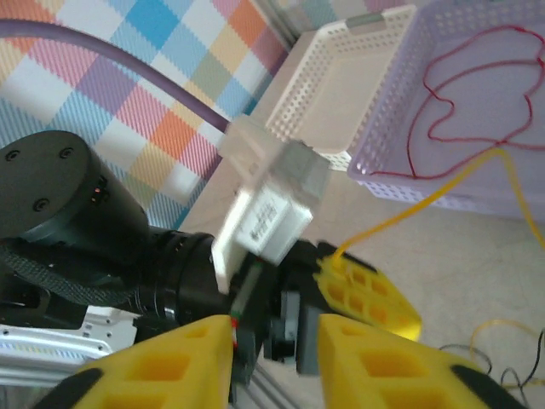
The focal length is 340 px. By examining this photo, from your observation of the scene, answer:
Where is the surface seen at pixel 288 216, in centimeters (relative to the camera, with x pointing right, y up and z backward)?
(0.8, -0.4, -13.3)

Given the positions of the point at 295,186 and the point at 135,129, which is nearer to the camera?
the point at 295,186

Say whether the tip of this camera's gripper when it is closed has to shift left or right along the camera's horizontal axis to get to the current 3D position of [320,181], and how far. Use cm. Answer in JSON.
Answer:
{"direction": "right", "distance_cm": 2.0}

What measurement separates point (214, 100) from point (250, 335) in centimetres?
77.6

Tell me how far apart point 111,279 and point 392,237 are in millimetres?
396

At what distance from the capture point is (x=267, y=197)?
0.130m

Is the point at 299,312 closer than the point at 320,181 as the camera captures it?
No

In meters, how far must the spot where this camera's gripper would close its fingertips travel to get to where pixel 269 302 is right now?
0.073

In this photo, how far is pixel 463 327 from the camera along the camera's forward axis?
1.219 feet

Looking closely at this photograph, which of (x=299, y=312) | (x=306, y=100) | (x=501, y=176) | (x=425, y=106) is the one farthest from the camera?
(x=306, y=100)

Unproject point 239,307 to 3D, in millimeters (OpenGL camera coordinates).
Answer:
(-13, -47, -155)

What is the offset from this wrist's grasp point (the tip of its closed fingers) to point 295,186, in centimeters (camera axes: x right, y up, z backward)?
(0.9, 4.3, -3.6)

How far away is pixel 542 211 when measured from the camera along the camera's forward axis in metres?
0.341

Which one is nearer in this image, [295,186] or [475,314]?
[295,186]

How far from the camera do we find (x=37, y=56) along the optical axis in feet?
1.950

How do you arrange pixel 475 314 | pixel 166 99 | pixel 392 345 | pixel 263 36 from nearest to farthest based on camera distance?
1. pixel 392 345
2. pixel 475 314
3. pixel 166 99
4. pixel 263 36

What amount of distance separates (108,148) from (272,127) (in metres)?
0.356

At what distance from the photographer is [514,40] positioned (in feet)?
1.610

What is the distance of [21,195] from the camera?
14.2cm

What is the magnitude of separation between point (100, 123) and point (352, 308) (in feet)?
2.240

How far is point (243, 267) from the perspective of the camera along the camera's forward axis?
7.05 inches

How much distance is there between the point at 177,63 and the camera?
0.758 meters

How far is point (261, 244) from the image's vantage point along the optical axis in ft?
0.471

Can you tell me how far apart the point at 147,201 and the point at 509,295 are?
0.710m

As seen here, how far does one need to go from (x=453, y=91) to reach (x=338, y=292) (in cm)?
47.8

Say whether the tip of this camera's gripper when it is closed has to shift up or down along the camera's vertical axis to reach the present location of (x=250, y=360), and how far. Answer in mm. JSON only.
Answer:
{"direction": "down", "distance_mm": 36}

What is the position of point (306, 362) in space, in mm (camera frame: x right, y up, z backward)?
(20, -84, -179)
